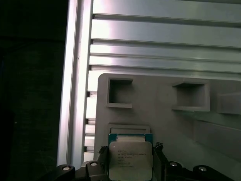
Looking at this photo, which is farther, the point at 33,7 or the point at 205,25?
the point at 33,7

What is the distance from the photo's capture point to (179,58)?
9.20 inches

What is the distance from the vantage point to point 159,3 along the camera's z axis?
0.24 metres

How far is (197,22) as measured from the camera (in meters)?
0.24

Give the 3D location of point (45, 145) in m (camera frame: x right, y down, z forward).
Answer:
(-0.513, 0.376, 1.031)

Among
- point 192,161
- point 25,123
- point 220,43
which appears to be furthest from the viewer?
point 25,123

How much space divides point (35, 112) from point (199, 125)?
110.1cm

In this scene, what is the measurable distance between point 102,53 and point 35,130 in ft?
3.40

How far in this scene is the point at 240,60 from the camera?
0.23 m

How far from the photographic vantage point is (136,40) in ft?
0.77

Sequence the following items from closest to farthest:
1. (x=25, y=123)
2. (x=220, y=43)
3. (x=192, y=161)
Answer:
(x=192, y=161), (x=220, y=43), (x=25, y=123)

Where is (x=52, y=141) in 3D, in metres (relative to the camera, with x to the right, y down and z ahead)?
(-0.468, 0.347, 1.033)

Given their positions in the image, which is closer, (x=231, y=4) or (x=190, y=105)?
(x=190, y=105)

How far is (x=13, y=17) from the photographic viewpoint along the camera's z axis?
3.607 ft

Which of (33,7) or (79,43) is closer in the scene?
(79,43)

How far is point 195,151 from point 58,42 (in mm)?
1113

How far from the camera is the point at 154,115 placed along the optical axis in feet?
0.72

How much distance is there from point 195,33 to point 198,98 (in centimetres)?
10.7

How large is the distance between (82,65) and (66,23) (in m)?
1.03

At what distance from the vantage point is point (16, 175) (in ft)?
3.33

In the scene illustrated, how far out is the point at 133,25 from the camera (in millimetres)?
236

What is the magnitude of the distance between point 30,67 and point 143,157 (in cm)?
115.9

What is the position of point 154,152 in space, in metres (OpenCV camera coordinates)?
(0.032, 0.059, 0.145)
